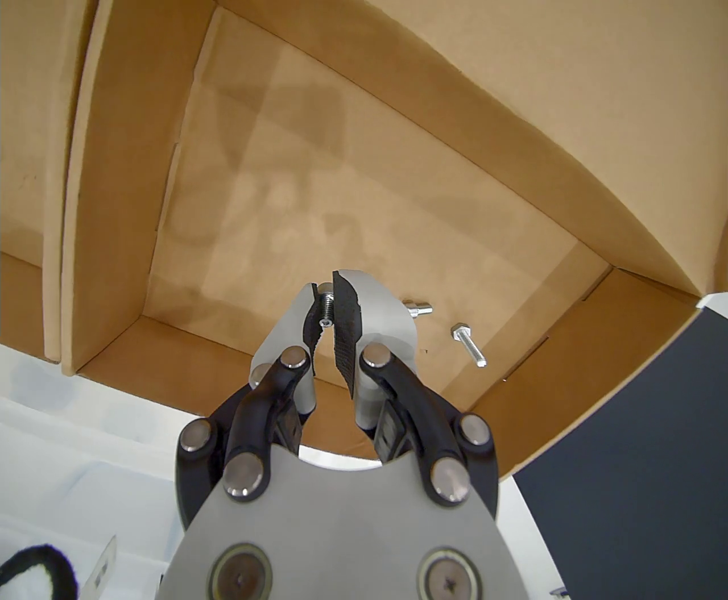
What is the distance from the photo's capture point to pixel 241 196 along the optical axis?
0.169 meters

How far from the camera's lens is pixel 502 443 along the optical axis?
0.716 feet

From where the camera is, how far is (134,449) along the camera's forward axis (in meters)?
0.289

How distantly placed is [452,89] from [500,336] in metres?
0.189

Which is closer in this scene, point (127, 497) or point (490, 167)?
point (490, 167)

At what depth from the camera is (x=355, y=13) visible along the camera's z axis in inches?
3.50

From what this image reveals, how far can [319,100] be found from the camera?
0.146 metres

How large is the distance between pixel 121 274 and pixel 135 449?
0.794ft

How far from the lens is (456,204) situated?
0.173 meters

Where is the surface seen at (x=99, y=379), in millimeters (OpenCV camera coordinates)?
(-145, 52, 155)

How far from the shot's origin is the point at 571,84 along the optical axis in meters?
0.096

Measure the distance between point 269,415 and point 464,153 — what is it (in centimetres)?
16.6

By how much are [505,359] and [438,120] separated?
201 mm

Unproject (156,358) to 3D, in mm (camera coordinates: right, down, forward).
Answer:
(-129, 46, 183)

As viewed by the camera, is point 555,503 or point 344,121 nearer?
point 344,121

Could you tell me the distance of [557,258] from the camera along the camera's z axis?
7.52 inches

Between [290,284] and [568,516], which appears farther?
[568,516]

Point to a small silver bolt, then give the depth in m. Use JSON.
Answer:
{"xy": [325, 307], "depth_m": 0.126}
